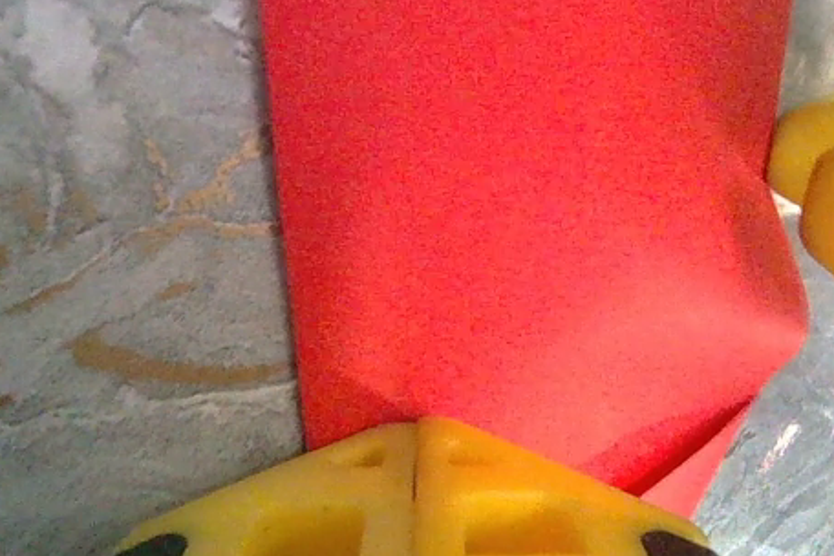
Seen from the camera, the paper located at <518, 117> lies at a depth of 3 in.
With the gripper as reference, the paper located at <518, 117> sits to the right.
